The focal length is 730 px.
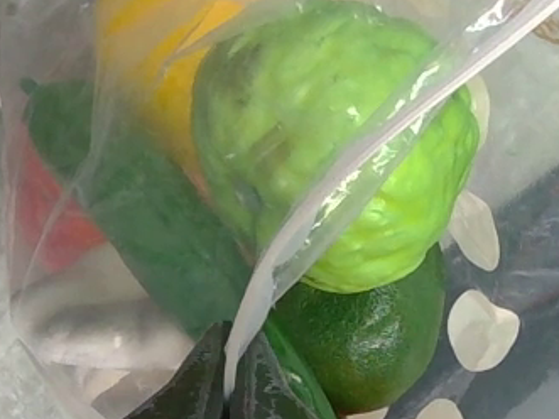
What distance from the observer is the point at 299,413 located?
0.10m

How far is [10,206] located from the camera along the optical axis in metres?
0.30

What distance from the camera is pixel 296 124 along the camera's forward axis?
16.2cm

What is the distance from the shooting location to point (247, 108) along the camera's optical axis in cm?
16.7

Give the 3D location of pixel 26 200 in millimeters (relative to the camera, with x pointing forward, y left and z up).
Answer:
(299, 104, 4)

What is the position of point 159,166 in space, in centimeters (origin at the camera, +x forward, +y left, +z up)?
(19.0, 3.1, 1.1)

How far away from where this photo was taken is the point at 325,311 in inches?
7.43

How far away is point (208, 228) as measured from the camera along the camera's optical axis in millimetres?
177

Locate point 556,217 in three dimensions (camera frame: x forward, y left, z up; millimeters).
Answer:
(446, -169, -5)

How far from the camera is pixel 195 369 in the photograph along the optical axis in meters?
0.11

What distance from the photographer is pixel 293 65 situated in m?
0.16

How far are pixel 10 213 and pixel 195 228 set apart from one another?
0.500 ft

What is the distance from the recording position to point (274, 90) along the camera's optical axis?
164 millimetres
